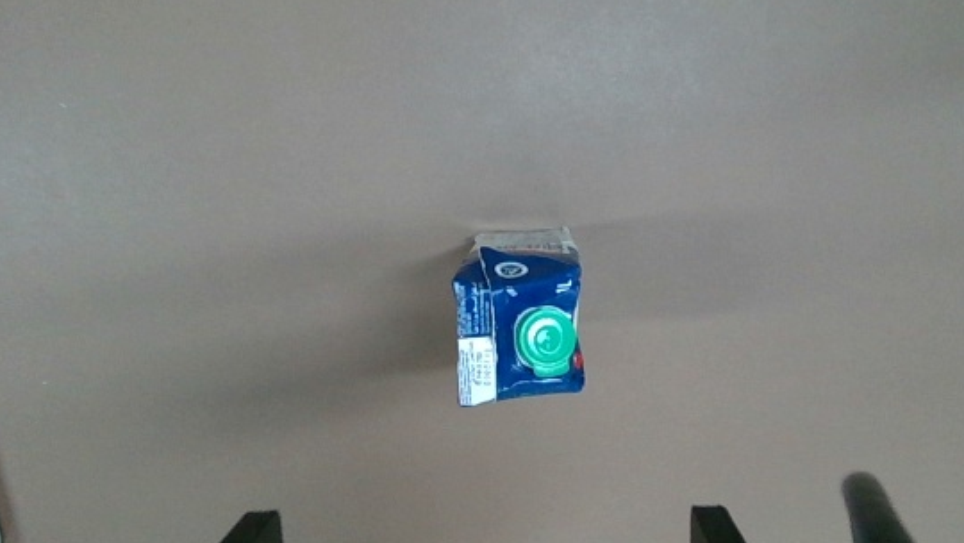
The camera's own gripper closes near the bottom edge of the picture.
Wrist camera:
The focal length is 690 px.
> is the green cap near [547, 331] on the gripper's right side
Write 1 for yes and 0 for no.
1
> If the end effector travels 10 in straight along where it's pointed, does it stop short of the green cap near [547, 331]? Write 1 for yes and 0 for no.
0
